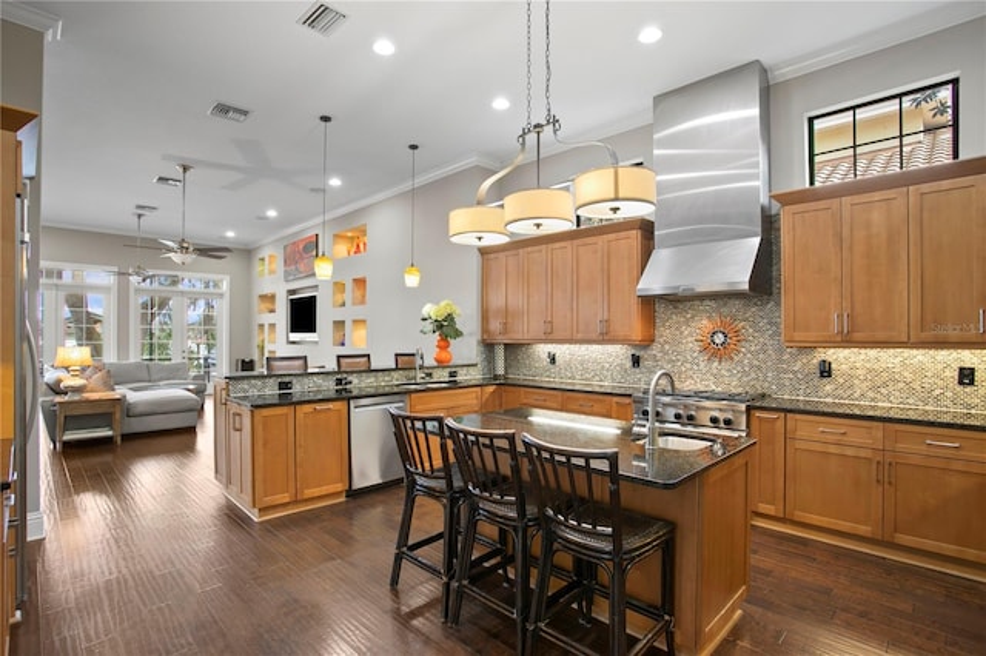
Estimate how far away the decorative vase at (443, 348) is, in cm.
541.0
